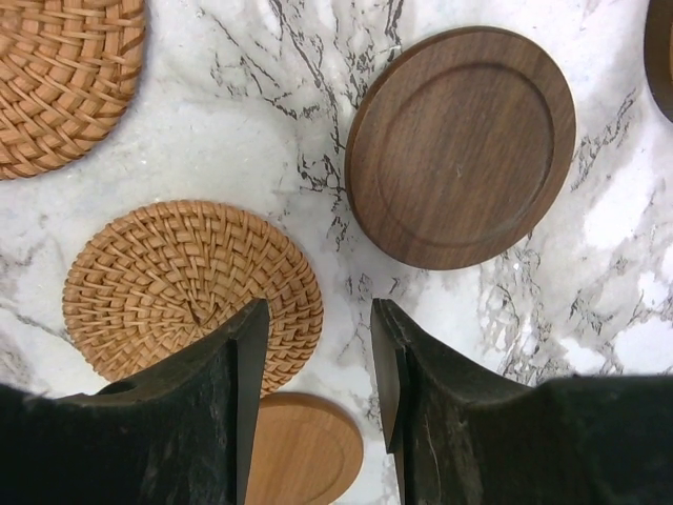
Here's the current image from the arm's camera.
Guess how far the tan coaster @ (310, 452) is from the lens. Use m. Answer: 0.213
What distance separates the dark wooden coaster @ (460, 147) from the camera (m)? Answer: 0.150
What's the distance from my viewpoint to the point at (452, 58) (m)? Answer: 0.135
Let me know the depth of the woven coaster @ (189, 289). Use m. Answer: 0.158
